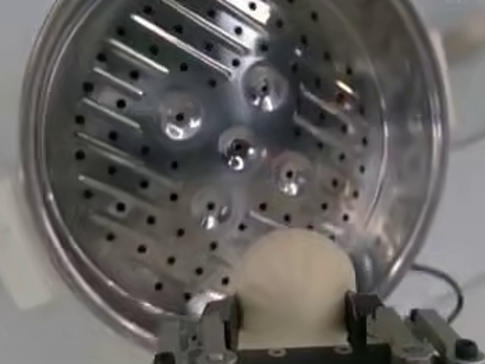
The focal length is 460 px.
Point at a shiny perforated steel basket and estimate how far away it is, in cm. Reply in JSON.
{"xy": [233, 96], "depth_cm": 36.3}
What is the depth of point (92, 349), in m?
0.498
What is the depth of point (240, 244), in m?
0.382
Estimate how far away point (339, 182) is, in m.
0.410
